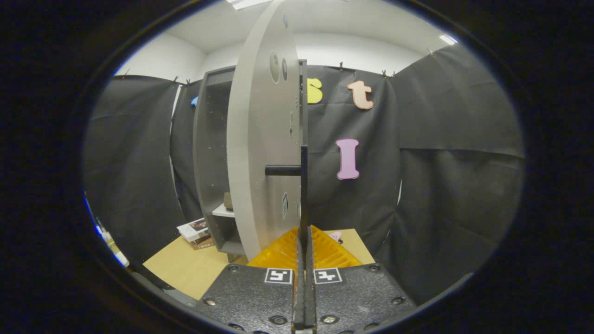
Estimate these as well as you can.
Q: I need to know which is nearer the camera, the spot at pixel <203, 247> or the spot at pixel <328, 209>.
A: The spot at pixel <203, 247>.
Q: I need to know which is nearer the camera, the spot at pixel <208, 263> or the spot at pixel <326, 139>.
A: The spot at pixel <208, 263>.
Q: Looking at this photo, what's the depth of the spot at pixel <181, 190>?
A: Approx. 89cm.
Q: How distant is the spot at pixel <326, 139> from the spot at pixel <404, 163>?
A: Approx. 61cm.
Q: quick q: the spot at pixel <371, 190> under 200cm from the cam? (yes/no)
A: Yes.
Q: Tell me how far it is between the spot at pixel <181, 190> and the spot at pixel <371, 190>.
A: Approx. 145cm.
